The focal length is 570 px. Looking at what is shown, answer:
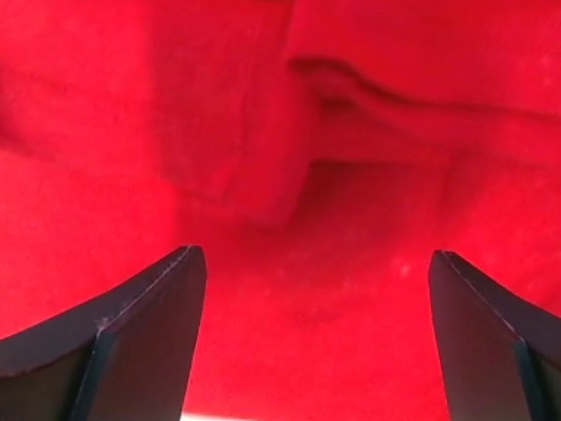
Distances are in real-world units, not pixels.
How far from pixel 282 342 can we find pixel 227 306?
0.070ft

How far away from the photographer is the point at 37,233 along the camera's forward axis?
18.4 cm

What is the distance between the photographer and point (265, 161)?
14.4cm

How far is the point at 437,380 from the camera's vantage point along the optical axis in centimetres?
18.2

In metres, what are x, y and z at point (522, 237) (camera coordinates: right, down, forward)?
(0.069, 0.008, 0.158)

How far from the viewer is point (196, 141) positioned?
146mm

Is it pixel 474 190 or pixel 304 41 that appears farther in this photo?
pixel 474 190

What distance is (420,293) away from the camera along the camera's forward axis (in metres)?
0.17

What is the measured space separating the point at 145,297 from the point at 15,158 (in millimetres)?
94

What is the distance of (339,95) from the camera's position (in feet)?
0.45

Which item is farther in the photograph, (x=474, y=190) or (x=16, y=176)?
(x=16, y=176)

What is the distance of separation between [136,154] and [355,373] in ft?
0.32

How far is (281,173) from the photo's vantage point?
14.6 cm

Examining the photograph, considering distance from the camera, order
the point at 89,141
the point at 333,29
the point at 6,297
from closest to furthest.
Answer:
the point at 333,29 < the point at 89,141 < the point at 6,297

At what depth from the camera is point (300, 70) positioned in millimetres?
134

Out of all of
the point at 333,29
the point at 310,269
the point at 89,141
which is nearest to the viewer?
the point at 333,29

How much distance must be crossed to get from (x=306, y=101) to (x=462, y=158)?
0.154ft

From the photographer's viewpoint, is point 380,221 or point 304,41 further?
point 380,221

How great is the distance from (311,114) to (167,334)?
62 mm

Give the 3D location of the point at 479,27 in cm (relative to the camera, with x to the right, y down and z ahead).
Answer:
(4.5, -4.2, 12.6)

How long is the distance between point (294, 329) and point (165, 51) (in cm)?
9.2

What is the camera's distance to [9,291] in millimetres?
193

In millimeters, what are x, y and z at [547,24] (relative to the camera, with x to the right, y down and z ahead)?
(61, -42, 124)
